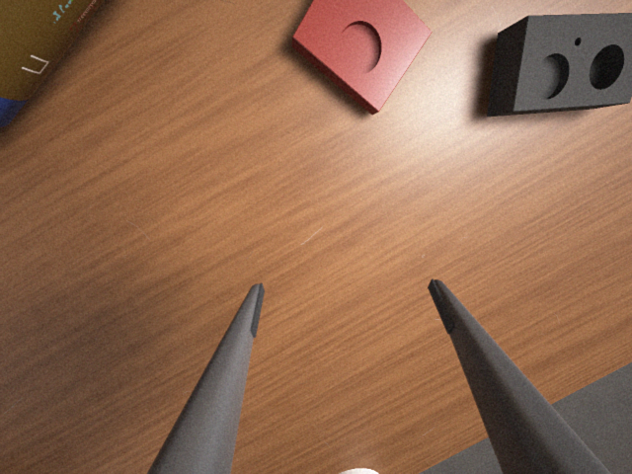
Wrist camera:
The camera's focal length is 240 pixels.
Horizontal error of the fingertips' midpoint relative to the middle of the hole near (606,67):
24.0 cm
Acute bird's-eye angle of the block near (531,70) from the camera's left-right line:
5°
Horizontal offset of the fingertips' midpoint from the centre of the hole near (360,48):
12.4 cm
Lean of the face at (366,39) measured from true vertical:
90°
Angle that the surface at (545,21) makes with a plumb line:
89°
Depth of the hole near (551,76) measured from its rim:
0.6 cm
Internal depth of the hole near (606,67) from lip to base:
1.3 cm
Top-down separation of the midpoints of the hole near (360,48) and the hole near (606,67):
18.2 cm
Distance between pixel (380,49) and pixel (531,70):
10.7 cm
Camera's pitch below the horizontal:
70°
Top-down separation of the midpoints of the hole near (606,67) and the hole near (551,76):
4.4 cm
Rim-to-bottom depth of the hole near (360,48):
0.4 cm
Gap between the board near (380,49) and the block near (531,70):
6.0 cm
